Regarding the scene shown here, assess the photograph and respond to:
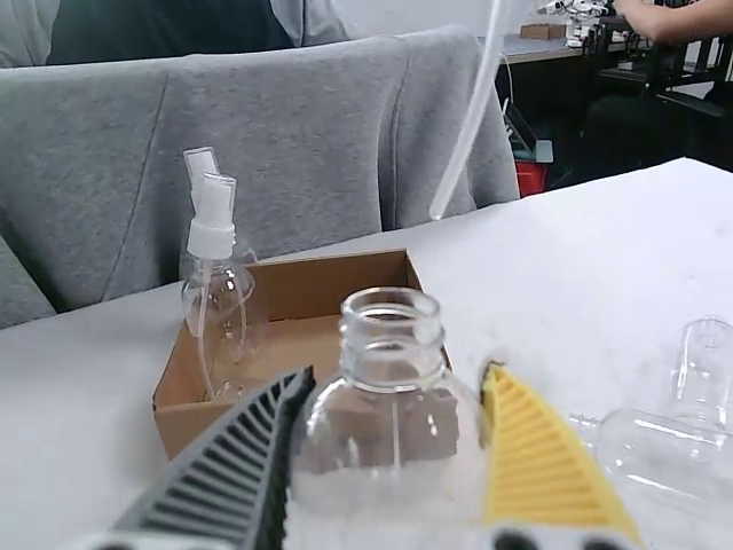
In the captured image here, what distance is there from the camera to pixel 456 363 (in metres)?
0.381

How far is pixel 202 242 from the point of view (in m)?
0.309

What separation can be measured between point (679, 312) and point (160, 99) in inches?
17.19

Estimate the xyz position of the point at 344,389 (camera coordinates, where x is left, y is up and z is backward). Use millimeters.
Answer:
(5, -24, -112)

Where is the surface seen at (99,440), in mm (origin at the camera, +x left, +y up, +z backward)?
(180, -109, -347)

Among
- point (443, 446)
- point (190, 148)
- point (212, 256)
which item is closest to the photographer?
point (443, 446)

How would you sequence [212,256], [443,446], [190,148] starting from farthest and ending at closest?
[190,148], [212,256], [443,446]

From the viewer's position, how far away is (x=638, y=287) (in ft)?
1.430

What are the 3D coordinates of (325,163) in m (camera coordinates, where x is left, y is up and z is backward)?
(0.041, 0.110, -0.498)

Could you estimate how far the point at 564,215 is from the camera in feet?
1.898

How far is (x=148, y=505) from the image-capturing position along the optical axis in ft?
0.261

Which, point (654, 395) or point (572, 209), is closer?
point (654, 395)

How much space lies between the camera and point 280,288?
1.468 ft

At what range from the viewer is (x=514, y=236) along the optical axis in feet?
1.815

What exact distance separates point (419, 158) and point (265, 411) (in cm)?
48.9

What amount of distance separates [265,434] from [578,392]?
288mm

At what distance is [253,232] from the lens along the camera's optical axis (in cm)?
50.0

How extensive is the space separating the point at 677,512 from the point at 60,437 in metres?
0.376

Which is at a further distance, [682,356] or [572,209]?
[572,209]

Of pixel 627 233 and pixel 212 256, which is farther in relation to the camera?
pixel 627 233

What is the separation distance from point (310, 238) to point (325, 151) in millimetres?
94

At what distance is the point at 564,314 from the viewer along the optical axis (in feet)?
1.367

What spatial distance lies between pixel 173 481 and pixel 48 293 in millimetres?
458
